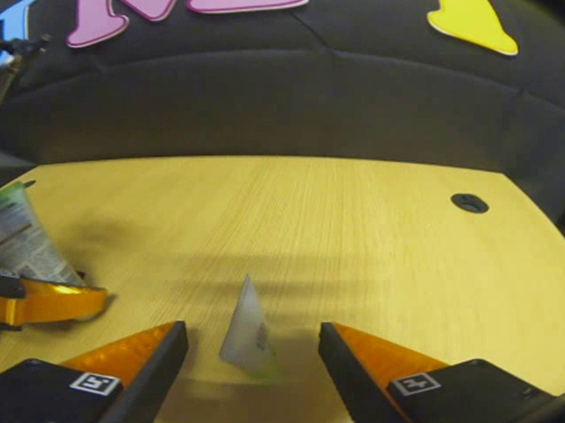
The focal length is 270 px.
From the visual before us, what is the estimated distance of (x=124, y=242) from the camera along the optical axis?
0.25 meters

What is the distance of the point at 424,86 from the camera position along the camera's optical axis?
32.8 cm

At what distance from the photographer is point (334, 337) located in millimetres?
122

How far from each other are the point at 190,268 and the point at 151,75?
384 millimetres

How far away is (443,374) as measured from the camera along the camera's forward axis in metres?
0.07

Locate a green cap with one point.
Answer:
(244, 331)

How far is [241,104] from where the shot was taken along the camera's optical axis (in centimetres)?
40.7

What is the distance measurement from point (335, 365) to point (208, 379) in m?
0.08

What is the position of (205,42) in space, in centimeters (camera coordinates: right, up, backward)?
(-10.4, 30.5, -31.3)

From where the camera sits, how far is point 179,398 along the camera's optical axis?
0.11 m

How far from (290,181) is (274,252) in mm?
156

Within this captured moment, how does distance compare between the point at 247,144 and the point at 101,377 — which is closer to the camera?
the point at 101,377

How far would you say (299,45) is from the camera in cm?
31.5

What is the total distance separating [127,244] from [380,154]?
0.43 metres

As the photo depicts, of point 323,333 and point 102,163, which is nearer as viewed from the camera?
point 323,333

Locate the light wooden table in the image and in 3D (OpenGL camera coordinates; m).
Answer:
(355,234), at (0.074, -0.025, -0.263)

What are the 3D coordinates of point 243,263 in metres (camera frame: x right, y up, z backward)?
(-0.034, -0.050, -0.227)

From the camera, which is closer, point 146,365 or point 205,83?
point 146,365

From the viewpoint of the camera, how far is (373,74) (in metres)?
0.34
